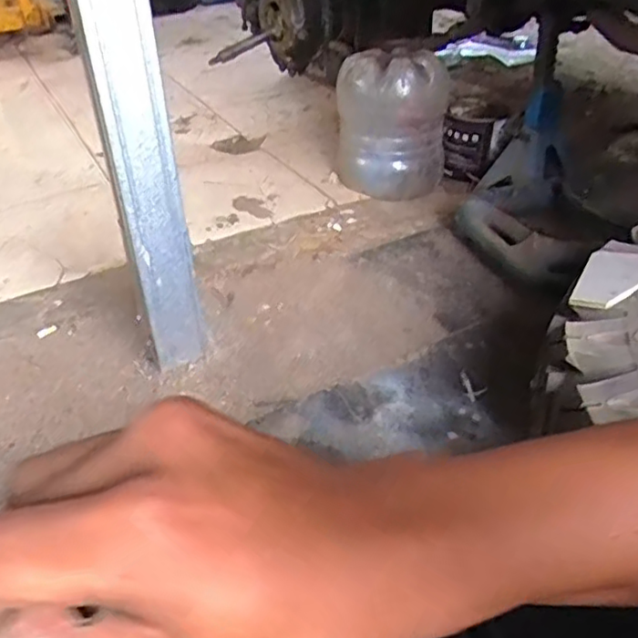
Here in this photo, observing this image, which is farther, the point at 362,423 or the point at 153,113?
the point at 362,423

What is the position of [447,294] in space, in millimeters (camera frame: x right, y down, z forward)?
(221, -41, 1080)

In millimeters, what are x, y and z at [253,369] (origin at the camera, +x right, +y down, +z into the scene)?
(-96, 75, 927)

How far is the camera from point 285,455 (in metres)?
0.178

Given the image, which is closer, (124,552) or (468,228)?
(124,552)

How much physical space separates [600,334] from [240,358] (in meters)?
0.506

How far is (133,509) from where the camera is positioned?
0.485 ft

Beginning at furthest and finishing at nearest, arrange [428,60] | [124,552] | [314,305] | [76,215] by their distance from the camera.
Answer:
[76,215], [428,60], [314,305], [124,552]

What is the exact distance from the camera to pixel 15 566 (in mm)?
146

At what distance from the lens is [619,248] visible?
2.537 ft

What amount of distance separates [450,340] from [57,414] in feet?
1.963

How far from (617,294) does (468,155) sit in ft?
2.431

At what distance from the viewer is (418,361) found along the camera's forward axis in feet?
3.141

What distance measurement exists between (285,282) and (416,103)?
1.498 feet

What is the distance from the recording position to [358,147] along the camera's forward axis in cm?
132.1

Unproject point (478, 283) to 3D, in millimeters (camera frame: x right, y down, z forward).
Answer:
(270, -60, 1069)

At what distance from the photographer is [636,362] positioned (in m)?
0.617

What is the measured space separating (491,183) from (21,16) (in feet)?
6.637

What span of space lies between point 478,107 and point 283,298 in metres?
0.650

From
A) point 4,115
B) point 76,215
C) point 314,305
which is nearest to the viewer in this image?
point 314,305

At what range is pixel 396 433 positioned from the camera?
83.9cm

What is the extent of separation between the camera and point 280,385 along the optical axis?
0.916 m

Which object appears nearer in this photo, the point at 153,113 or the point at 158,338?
the point at 153,113
